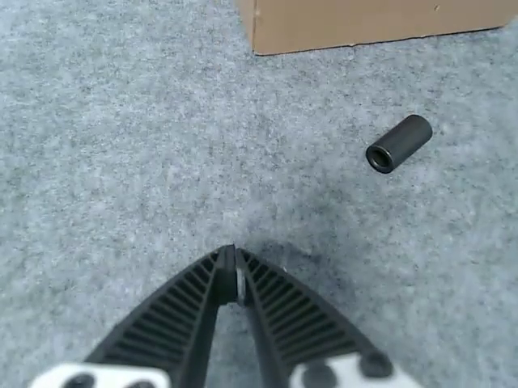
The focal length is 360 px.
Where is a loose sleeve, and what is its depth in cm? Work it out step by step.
Location: (399, 145)
Opposite edges: (371, 166), (427, 121)
Size in pixels = sqrt((427 - 371)^2 + (166 - 121)^2) = 72 px
True size: about 3.8 cm
Distance from the camera = focal length * true size / size in pixels = 360 * 3.8 / 72 = 19.0 cm
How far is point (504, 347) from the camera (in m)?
0.17
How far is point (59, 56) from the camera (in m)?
0.23
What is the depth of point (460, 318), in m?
0.17
